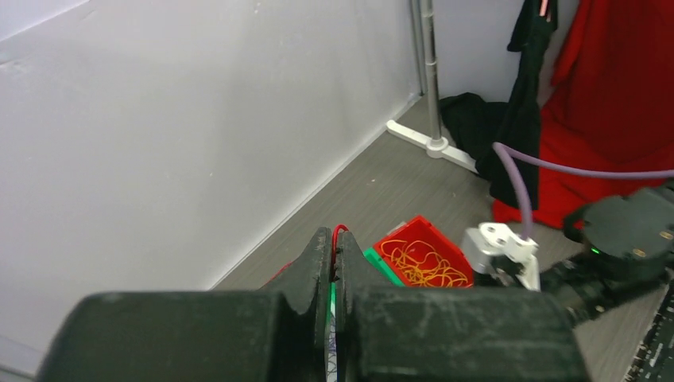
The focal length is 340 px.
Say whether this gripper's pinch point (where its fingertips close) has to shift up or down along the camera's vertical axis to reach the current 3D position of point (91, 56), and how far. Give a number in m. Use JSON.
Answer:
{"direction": "up", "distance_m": 0.227}

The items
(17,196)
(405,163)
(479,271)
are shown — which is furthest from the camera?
(405,163)

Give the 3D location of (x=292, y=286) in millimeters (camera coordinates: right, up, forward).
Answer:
(-11, -22, 83)

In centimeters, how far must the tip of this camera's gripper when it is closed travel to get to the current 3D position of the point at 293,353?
9.6

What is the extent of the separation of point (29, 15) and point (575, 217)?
699mm

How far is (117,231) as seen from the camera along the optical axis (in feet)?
2.102

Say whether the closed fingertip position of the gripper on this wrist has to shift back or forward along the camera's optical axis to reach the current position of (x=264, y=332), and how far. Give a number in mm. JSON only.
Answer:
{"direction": "back", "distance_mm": 115}

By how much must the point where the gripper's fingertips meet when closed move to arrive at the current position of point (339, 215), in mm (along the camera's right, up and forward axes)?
(10, -37, 714)

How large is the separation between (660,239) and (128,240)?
0.764 metres

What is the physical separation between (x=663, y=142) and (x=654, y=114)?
0.048 metres

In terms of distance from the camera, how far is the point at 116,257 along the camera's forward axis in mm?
657

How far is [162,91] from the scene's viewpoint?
60.5cm

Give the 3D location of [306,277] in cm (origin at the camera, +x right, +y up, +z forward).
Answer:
(-0.8, -2.2, 8.9)

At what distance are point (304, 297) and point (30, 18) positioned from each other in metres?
0.621

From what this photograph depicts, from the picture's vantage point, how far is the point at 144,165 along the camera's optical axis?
629mm

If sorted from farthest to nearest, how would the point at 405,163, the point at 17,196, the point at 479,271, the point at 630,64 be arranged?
the point at 405,163
the point at 630,64
the point at 17,196
the point at 479,271

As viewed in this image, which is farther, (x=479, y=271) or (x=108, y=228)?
(x=108, y=228)

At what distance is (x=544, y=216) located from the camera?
0.692 m

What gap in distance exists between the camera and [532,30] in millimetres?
477

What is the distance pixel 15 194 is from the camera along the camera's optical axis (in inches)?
20.40

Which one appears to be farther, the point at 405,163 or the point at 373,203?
the point at 405,163

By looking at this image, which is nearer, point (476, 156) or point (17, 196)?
point (17, 196)

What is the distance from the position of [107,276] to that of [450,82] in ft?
3.308

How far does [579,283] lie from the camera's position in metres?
0.311

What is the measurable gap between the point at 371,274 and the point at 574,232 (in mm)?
284

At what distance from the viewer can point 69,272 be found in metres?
0.609

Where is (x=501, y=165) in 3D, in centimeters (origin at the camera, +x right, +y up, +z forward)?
(27.4, 4.5, 56.8)
